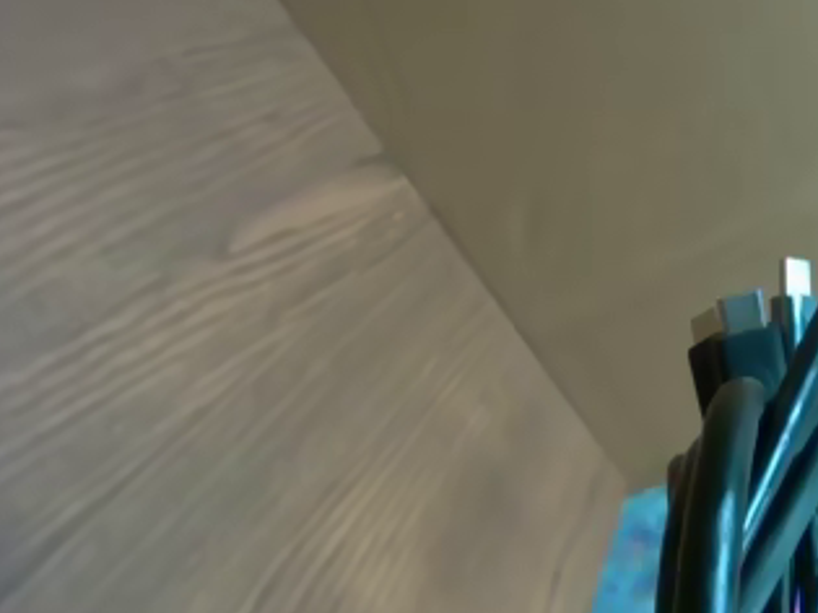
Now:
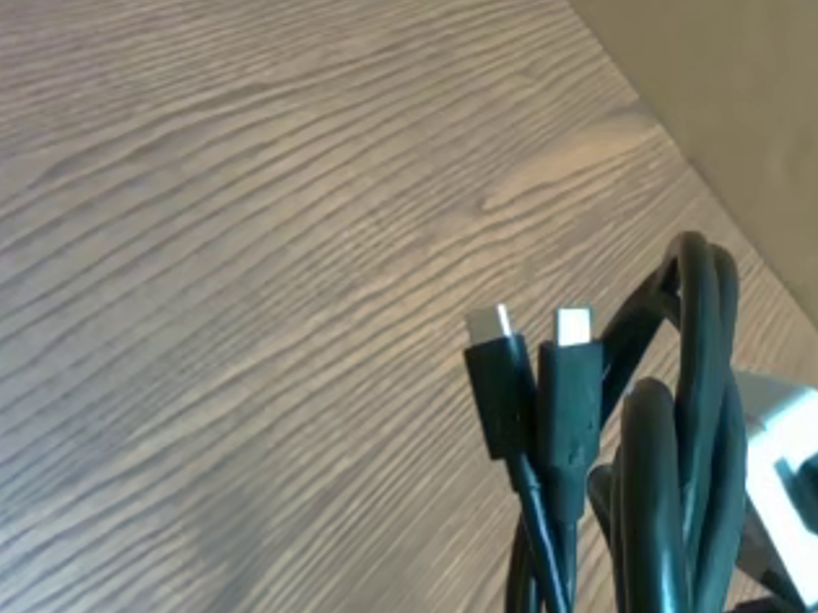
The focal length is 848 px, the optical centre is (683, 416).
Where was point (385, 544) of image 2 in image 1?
[119, 587]
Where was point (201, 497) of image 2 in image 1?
out of view
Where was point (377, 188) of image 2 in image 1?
[112, 227]
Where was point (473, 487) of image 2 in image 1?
[215, 528]
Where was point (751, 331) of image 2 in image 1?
[489, 376]
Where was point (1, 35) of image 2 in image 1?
out of view
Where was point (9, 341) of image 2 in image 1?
out of view
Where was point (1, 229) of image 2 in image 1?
out of view
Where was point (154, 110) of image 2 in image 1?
out of view
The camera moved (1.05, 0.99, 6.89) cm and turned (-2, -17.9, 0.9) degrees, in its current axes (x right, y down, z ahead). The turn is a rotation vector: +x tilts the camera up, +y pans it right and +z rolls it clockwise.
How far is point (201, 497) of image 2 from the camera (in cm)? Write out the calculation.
Same point in image 1: out of view, so can't triangulate
Depth by eye ≈ 37.0 cm
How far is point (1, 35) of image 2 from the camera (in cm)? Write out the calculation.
Same point in image 1: out of view, so can't triangulate
Depth by eye ≈ 38.2 cm
